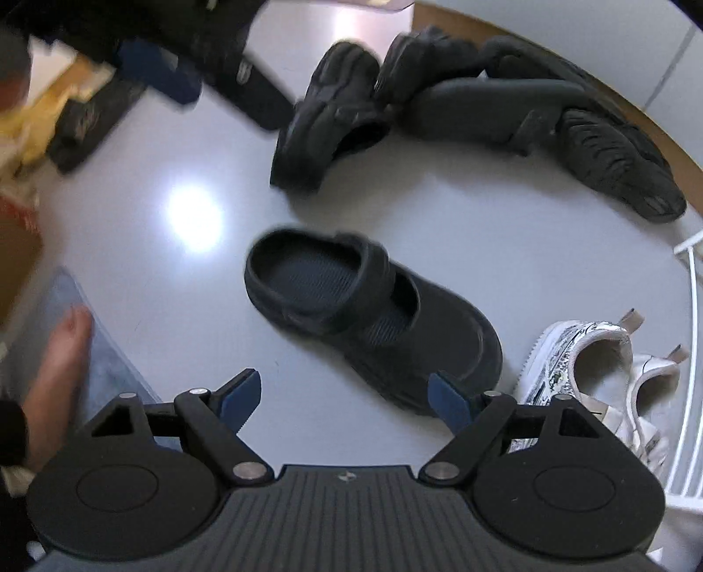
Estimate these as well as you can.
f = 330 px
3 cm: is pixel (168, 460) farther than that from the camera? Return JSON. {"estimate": true}
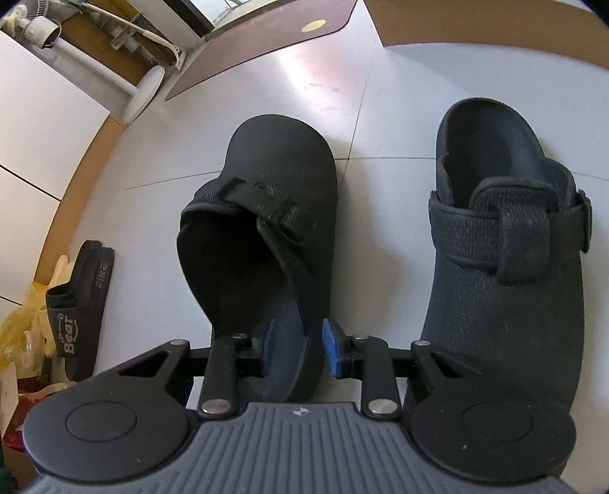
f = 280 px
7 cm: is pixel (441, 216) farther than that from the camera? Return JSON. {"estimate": true}
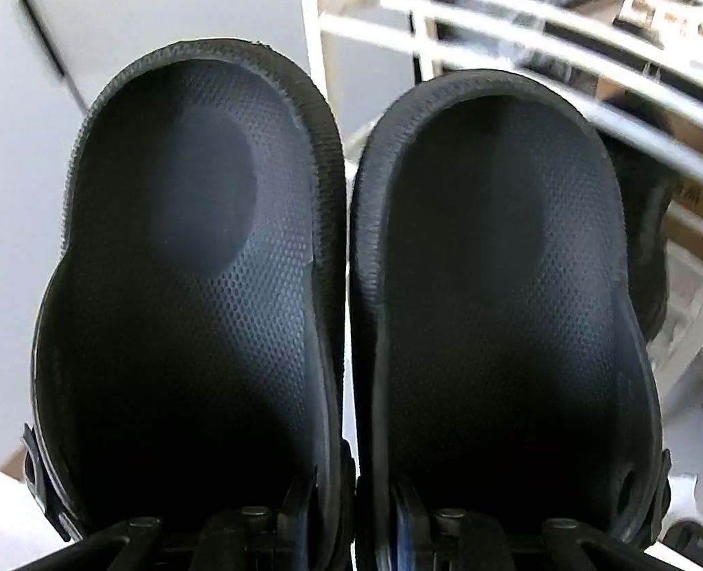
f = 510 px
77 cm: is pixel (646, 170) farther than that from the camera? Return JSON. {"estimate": false}
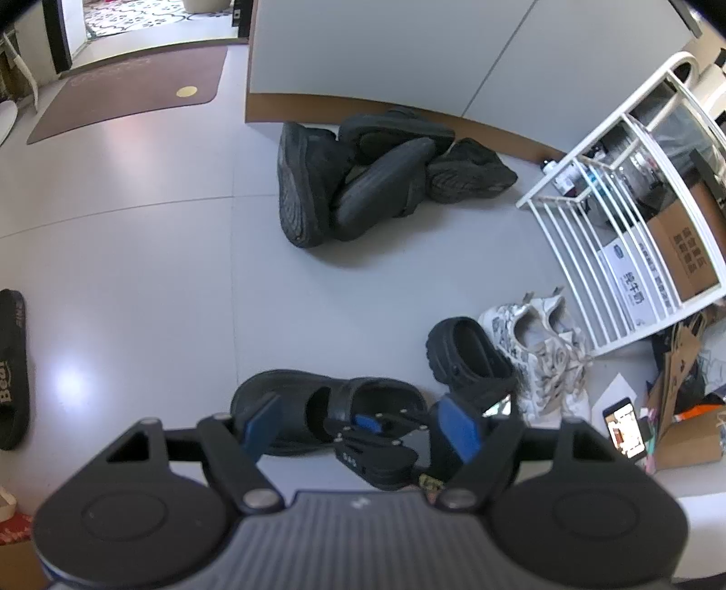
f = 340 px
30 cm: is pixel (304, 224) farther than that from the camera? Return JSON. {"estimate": true}
